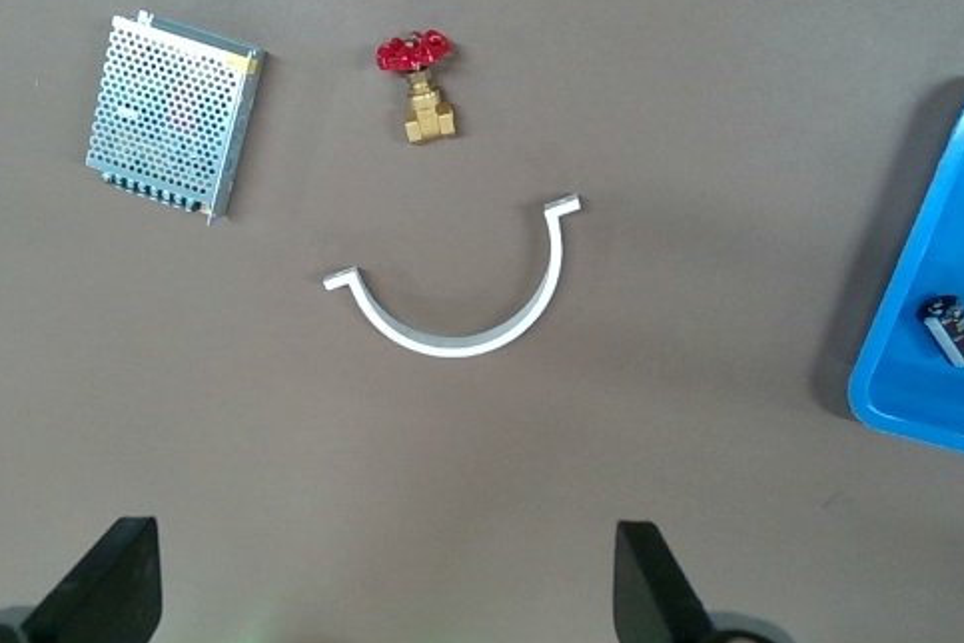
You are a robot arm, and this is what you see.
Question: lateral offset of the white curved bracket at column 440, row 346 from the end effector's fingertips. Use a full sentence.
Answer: Measured left/right from the fingertips, the white curved bracket at column 440, row 346 sits 0.013 m right.

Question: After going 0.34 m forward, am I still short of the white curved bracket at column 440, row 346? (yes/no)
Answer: Yes.

